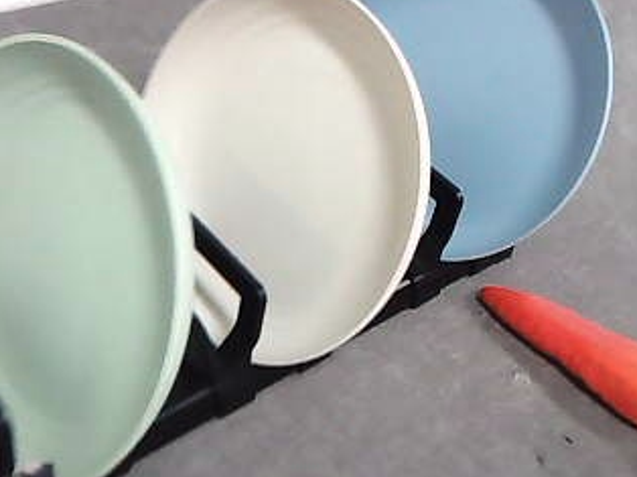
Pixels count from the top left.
From where the picture was taken, the spot at pixel (x=394, y=352) is about 54 cm away.
Of the spot at pixel (x=289, y=118) and the spot at pixel (x=106, y=230), the one in front from the camera's view is the spot at pixel (x=106, y=230).
Going straight from the spot at pixel (x=396, y=201) to the spot at pixel (x=106, y=230) covers 14 cm.
